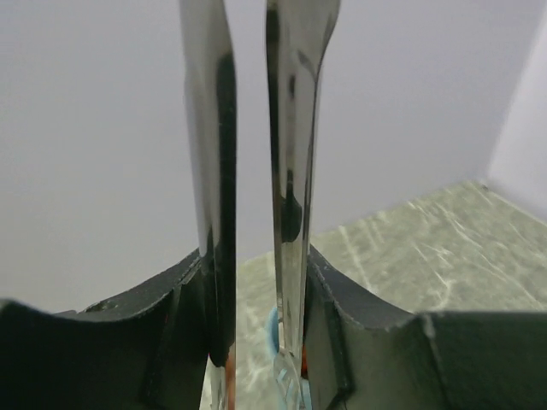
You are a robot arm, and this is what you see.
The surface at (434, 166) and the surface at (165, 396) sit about 692mm from each other.
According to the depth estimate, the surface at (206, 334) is 118mm from the camera.
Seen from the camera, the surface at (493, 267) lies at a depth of 537mm.
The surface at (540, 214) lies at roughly 652mm from the camera.
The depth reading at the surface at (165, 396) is 78mm.
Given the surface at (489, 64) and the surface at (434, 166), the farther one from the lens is the surface at (434, 166).
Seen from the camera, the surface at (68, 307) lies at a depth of 510mm.
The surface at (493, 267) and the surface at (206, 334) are 570mm apart.
